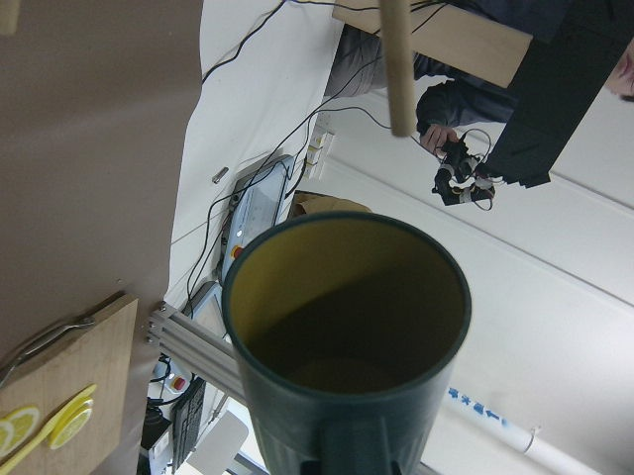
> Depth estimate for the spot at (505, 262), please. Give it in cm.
249.4 centimetres
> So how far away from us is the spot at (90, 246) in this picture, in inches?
18.3 inches
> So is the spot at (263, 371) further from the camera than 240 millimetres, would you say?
no
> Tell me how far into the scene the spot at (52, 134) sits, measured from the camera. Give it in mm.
357 millimetres
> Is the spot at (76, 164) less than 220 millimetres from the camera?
no
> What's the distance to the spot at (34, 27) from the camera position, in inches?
11.9 inches
